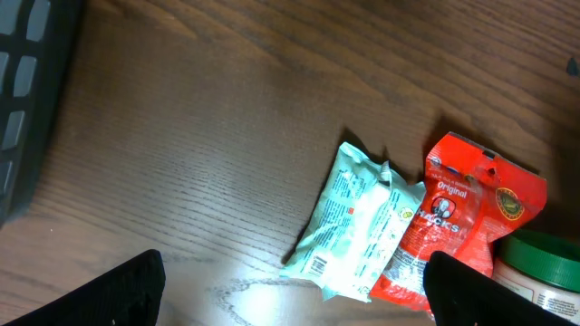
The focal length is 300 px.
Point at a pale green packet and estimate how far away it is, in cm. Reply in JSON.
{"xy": [367, 205], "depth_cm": 23.7}
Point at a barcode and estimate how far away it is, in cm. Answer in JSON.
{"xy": [319, 263], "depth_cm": 25.1}
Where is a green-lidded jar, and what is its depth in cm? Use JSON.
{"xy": [536, 267], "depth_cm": 22.7}
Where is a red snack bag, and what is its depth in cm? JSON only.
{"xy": [486, 195], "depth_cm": 23.7}
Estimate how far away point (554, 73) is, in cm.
25.1
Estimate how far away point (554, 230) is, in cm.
28.0
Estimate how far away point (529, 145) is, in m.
0.263
